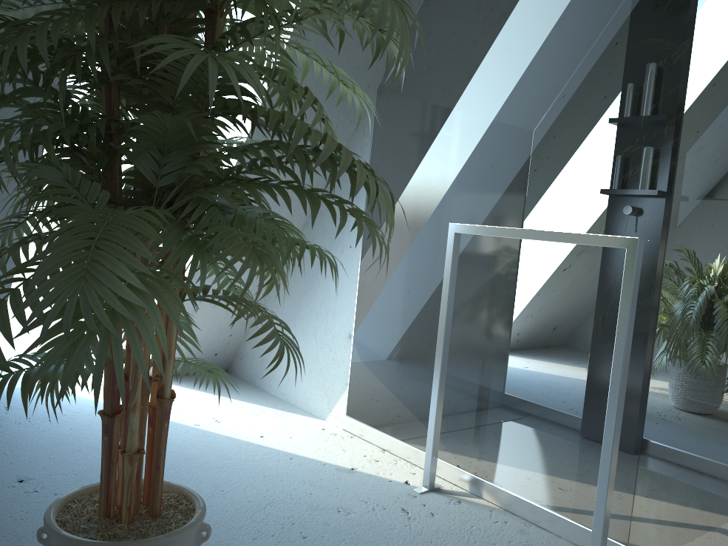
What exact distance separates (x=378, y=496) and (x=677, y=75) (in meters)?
1.45

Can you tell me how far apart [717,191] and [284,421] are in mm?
1931

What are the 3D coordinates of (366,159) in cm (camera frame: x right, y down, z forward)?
(1, -45, 259)

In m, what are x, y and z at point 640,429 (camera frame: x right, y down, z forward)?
(0.71, 0.40, 1.69)

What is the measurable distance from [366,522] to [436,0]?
1.75m

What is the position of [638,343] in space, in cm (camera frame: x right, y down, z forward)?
(71, 18, 170)

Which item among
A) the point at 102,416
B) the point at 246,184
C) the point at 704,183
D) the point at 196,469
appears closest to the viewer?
the point at 246,184

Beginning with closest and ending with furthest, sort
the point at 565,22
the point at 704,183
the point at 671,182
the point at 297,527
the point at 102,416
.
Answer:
the point at 102,416 → the point at 671,182 → the point at 297,527 → the point at 565,22 → the point at 704,183

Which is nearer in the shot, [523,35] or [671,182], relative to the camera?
[671,182]

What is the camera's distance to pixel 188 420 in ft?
8.47

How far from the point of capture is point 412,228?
238 cm

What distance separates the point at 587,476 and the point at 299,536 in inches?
31.4

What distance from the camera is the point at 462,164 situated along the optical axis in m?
2.19

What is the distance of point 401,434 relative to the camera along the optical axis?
2.39 meters

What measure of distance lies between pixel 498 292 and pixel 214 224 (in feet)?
4.01

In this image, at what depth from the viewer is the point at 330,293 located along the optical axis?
9.03 ft

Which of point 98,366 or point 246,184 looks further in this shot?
point 246,184

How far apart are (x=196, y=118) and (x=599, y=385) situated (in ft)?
4.26

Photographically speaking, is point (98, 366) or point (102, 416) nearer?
point (98, 366)

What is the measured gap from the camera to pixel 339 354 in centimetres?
269

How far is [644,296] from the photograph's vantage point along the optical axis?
1688 mm

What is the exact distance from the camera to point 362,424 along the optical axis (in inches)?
101

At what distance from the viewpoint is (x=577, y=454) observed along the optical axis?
1.83 m
